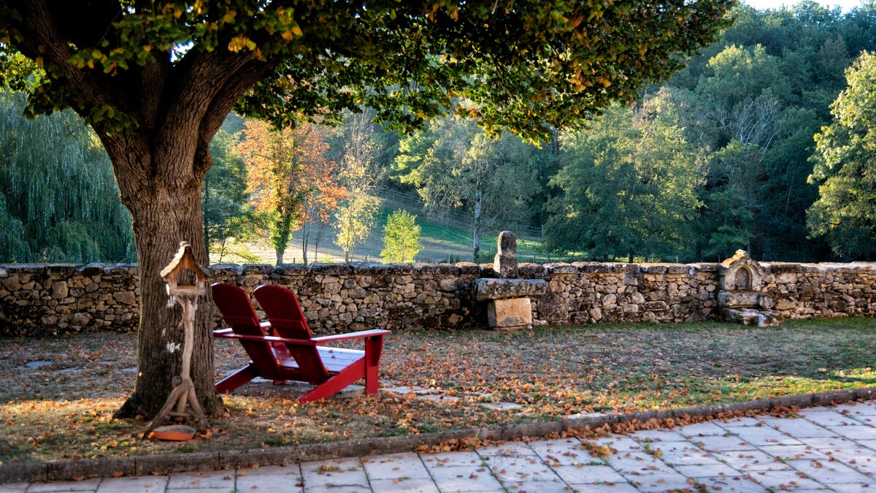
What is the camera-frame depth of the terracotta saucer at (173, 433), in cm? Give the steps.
Edge pixels: (151, 433), (195, 432)
Actual span across the view ≈ 30.4 cm
Span in the image = √((195 - 151)² + (433 - 432)²) = 44 px
Focal length ≈ 730 px
Distance = focal length × actual span / span in the image = 730 × 30.4 / 44 = 504.4 cm
